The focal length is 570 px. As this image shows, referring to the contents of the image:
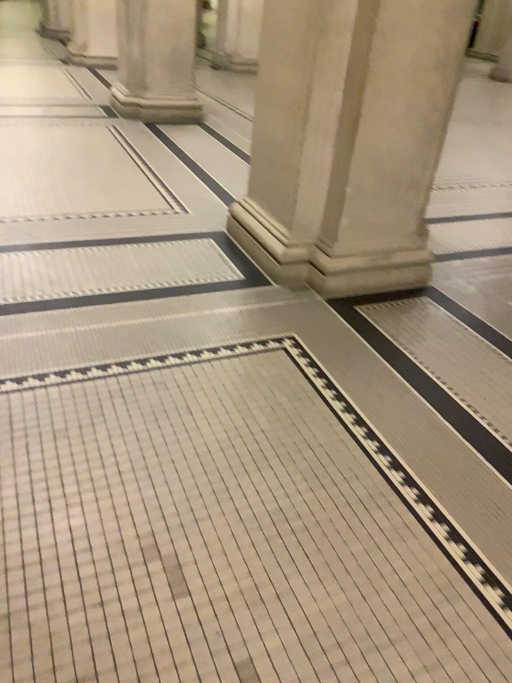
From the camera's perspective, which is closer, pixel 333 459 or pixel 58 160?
pixel 333 459

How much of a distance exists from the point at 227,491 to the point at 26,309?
143cm

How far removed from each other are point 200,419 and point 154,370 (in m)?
0.36

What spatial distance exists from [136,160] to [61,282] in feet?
7.63

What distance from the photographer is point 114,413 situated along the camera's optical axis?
6.92 ft

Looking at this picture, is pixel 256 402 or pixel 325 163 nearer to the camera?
pixel 256 402

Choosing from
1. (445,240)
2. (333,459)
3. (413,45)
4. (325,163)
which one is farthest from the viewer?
(445,240)

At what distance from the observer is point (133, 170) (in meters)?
4.66

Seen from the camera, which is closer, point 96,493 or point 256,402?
point 96,493

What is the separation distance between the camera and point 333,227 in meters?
3.03

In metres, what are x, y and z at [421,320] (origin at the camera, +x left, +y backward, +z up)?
(-0.87, -2.96, 0.07)

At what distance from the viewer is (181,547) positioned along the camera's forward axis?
1.64 metres

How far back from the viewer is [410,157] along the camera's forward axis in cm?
293

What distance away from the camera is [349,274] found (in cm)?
306

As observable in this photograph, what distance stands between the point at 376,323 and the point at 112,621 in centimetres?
193

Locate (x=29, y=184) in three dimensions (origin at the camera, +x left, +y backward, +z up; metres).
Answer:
(1.67, -4.19, 1.11)

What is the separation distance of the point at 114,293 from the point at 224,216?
1.30 metres

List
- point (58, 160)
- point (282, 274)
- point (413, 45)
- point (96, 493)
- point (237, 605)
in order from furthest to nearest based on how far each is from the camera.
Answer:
point (58, 160)
point (282, 274)
point (413, 45)
point (96, 493)
point (237, 605)

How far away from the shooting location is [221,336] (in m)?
2.62

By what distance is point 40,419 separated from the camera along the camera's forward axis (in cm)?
205

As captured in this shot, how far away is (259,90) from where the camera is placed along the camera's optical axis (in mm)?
3227

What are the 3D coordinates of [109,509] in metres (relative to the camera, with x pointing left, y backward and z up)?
(0.44, -1.73, -0.54)

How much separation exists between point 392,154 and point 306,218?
0.54 m
